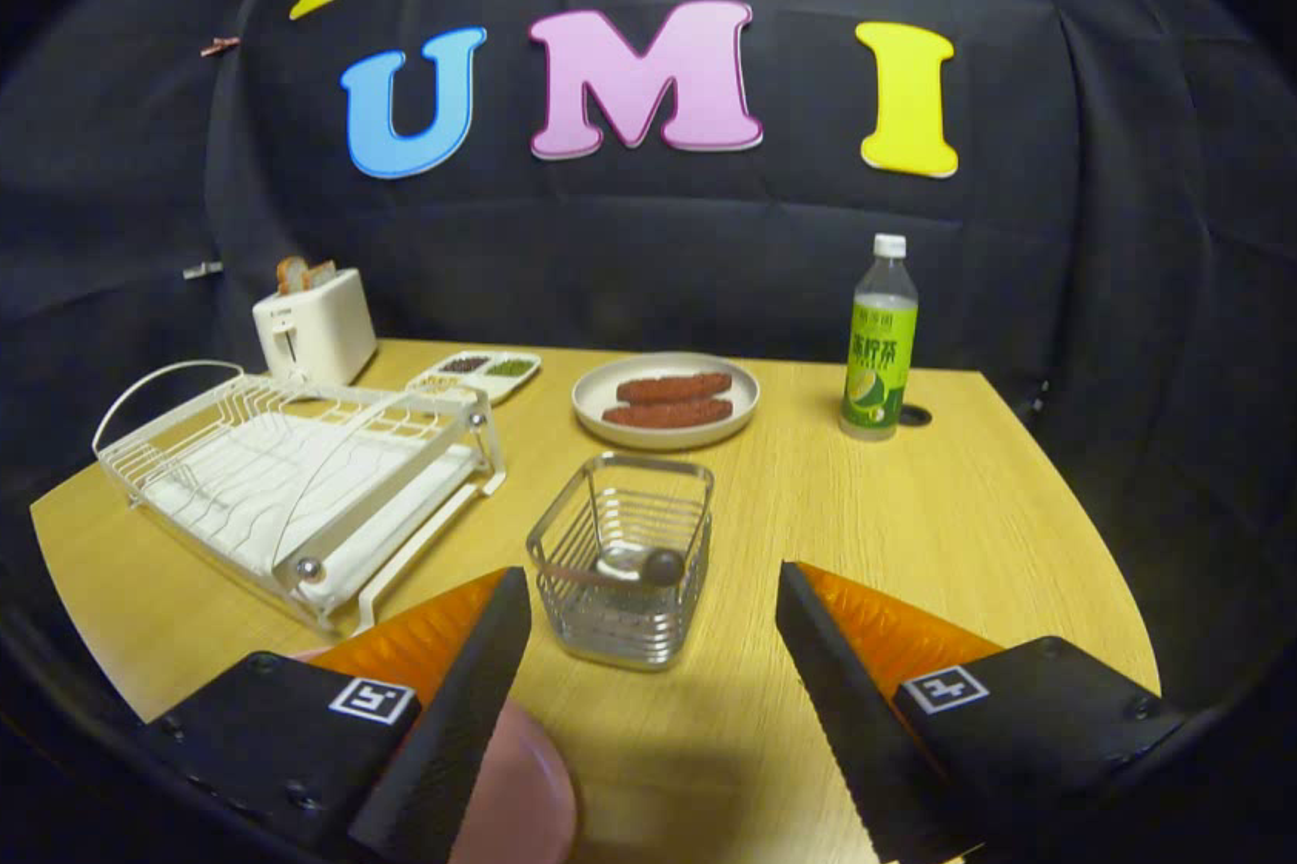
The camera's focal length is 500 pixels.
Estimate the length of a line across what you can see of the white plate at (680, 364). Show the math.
Physical size ≈ 19.6 cm
Edges: (573, 401), (757, 401)
Size in pixels = 757 - 573 = 184 px
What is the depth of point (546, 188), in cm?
70.3
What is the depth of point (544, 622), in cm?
25.8
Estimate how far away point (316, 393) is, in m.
0.471
